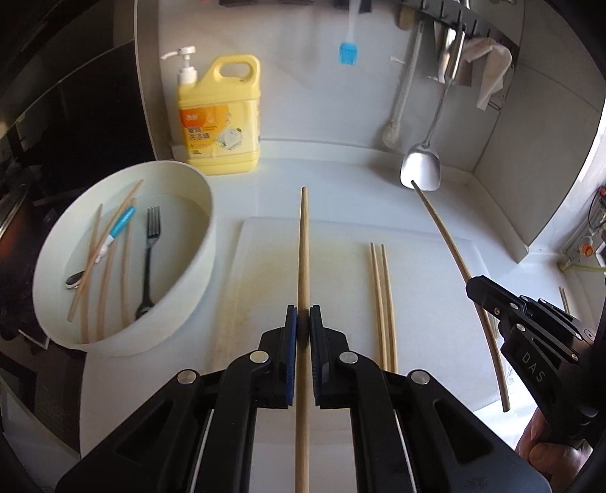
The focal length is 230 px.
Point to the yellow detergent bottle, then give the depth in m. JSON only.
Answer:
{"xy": [220, 125], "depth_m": 0.316}

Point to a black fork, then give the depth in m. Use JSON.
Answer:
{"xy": [147, 269], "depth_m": 0.233}

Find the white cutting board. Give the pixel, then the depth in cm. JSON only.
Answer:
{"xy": [428, 303], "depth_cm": 25.3}

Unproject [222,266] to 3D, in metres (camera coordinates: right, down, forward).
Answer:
(-0.100, 0.016, 0.273)

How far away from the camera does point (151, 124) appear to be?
11.99 inches

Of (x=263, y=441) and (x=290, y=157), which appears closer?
(x=263, y=441)

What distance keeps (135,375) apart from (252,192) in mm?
317

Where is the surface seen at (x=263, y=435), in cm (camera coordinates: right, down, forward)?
(-3.5, 16.0, 15.7)

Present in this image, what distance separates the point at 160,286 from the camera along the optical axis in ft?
0.74

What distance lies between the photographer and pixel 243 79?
27.5 cm

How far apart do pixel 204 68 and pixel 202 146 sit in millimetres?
157

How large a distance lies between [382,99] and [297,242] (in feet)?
1.10

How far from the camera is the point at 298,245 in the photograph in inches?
11.54

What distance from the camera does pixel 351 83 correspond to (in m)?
0.34

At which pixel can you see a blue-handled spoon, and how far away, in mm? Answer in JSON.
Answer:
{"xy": [108, 243], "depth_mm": 235}

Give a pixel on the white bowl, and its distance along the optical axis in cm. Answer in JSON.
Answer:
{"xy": [174, 253], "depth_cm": 25.4}

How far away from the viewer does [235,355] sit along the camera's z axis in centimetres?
20.1

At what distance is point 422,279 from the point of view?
10.82 inches

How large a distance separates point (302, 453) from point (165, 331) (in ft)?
0.55

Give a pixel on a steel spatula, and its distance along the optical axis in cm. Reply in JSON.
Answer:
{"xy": [420, 173], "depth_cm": 39.7}

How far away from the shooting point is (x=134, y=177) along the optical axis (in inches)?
11.19

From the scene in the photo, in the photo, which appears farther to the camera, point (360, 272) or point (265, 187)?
point (265, 187)
